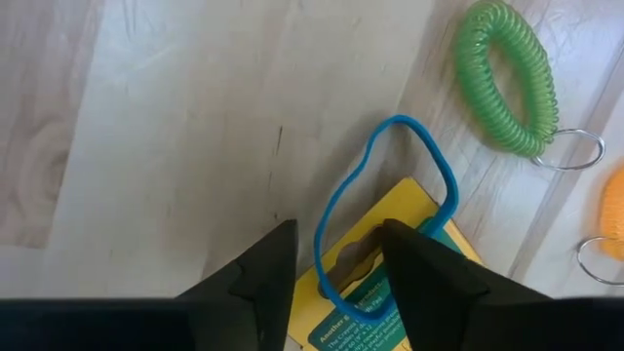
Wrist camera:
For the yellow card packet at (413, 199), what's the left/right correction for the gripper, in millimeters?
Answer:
23 millimeters to the right.
